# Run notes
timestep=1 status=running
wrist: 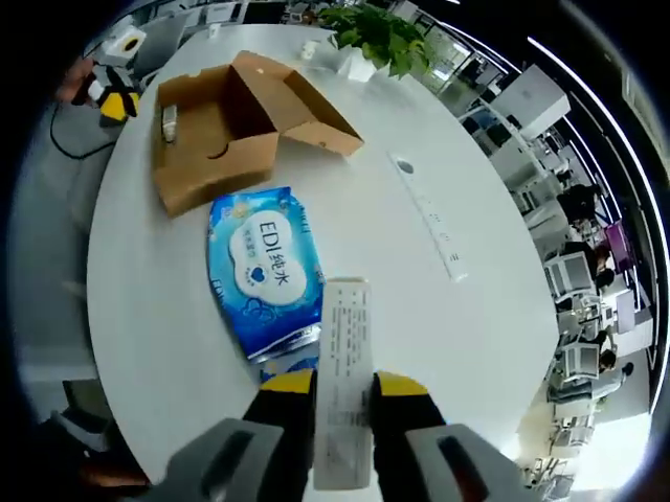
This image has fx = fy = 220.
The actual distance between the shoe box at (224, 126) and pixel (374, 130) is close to 32 cm.
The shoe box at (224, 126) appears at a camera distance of 29 cm.
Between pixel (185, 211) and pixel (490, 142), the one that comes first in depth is pixel (185, 211).
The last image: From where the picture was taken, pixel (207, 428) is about 16 cm away.
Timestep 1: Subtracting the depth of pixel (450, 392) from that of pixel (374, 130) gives 15 cm.
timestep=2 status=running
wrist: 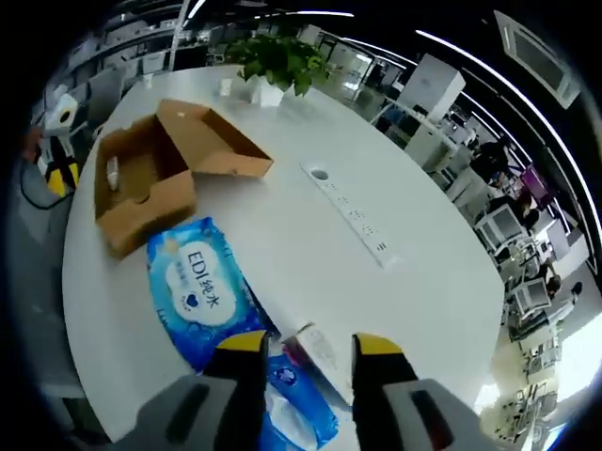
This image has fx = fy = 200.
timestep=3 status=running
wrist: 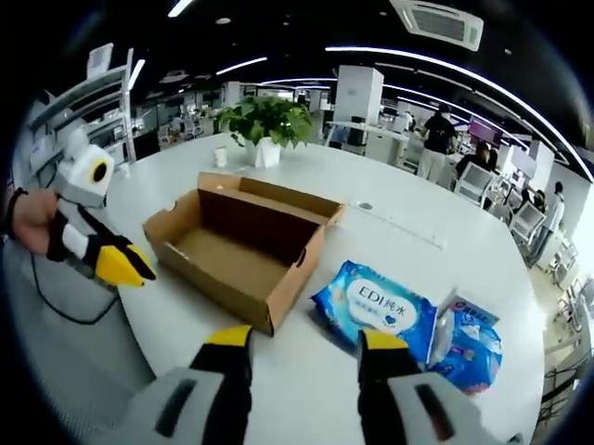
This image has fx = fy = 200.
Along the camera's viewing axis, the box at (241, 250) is 35 cm out.
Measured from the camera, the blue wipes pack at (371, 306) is 24 cm away.
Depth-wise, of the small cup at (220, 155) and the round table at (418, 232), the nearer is the round table.
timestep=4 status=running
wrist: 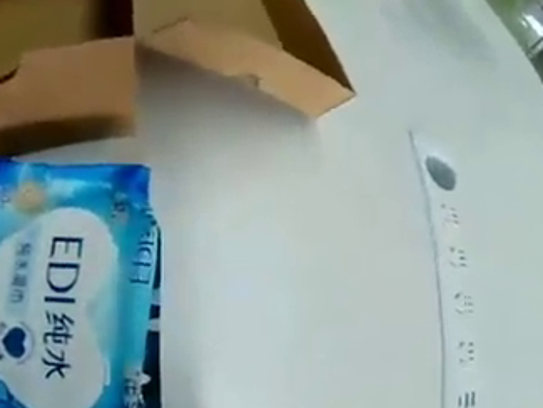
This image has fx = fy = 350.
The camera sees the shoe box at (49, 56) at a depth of 14 cm.
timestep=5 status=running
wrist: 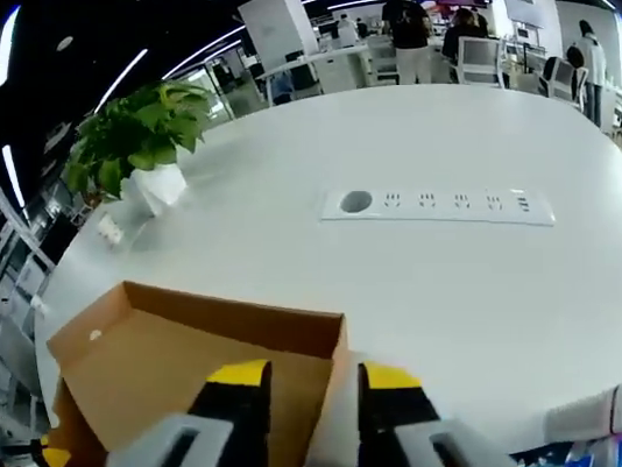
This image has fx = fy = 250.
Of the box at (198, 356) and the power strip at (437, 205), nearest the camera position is the box.
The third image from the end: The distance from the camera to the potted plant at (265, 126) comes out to 59 cm.
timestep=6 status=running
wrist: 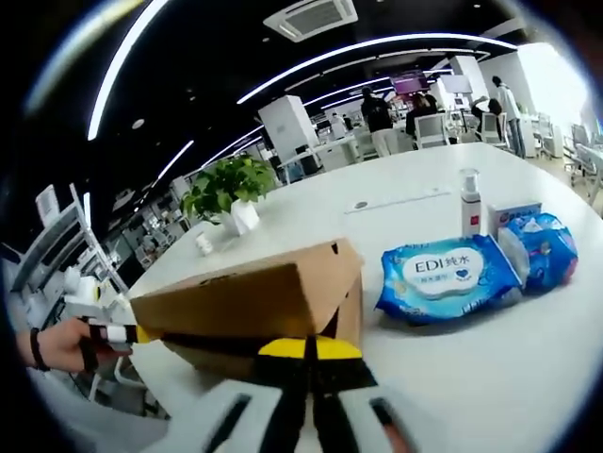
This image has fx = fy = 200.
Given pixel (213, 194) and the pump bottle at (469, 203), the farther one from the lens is pixel (213, 194).
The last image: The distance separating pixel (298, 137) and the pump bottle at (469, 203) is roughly 545 cm.
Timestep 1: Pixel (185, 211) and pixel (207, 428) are 27 cm apart.
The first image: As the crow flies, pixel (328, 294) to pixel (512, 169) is 311 cm.
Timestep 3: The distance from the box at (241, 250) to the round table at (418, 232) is 43 cm.
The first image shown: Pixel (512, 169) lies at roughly 199 cm from the camera.
